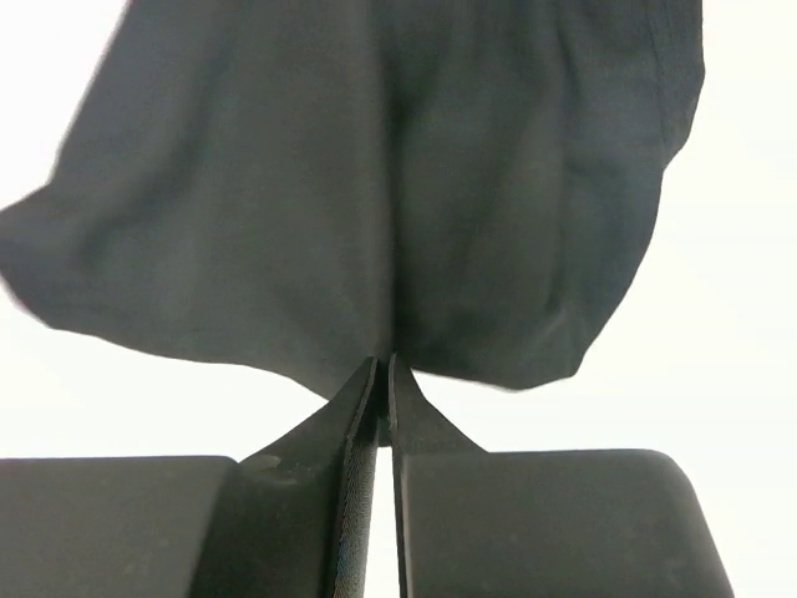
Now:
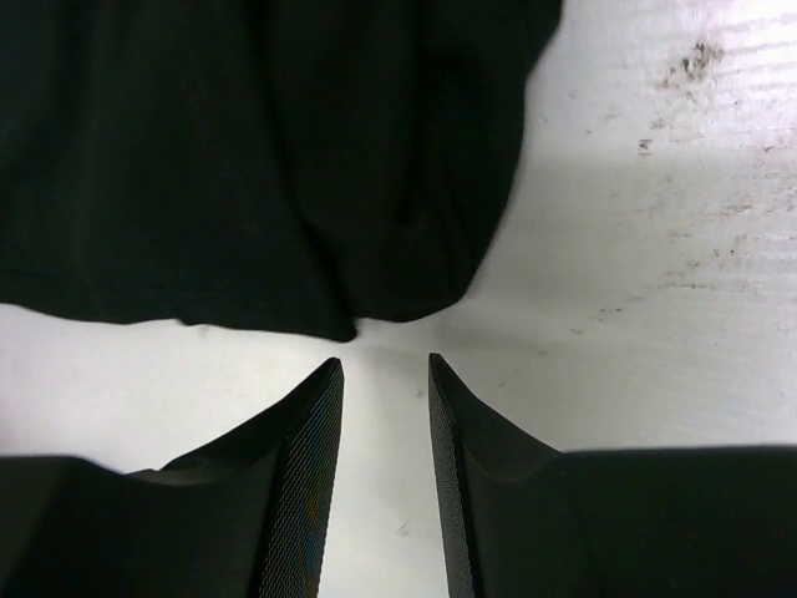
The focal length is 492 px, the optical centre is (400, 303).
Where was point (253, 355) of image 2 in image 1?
hidden
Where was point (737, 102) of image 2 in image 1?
out of view
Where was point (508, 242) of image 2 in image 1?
[616, 328]
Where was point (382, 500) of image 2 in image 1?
hidden
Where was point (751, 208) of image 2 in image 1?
out of view
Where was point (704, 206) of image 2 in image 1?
out of view
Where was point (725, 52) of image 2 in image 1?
out of view
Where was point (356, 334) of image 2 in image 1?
hidden
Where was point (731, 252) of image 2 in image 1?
out of view
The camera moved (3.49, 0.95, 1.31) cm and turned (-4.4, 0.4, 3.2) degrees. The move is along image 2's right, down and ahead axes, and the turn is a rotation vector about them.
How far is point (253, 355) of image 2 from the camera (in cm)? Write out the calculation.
Same point in image 1: hidden, so can't triangulate
Estimated depth ~ 20.7 cm
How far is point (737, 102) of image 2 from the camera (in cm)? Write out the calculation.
Same point in image 1: out of view, so can't triangulate
Estimated depth ~ 10.2 cm
